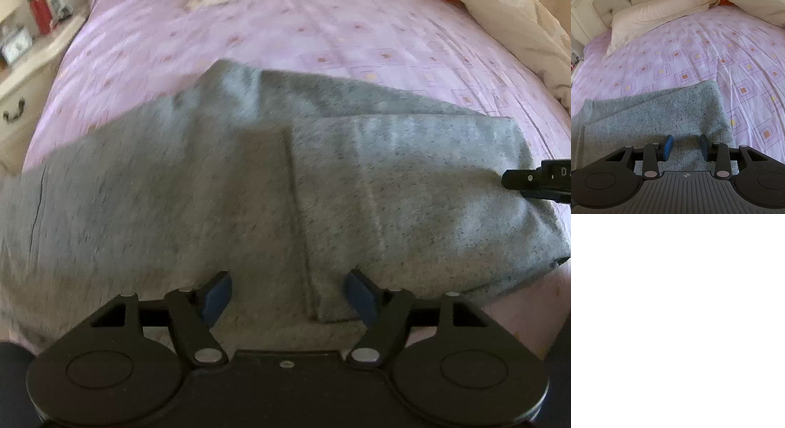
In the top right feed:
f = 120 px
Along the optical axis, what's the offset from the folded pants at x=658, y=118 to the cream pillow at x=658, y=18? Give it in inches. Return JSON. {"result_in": 10.4}
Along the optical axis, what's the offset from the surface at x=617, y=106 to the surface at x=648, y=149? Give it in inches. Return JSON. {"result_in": -5.3}
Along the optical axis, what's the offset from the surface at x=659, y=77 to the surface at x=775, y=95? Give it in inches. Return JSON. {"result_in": -3.9}
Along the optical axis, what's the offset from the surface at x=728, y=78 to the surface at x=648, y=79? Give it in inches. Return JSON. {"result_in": 2.5}
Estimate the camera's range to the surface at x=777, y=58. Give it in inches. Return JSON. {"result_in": 7.6}
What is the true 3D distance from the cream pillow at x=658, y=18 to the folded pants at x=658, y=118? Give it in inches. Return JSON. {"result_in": 19.4}
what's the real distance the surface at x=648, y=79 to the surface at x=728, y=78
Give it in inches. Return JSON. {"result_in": 6.8}
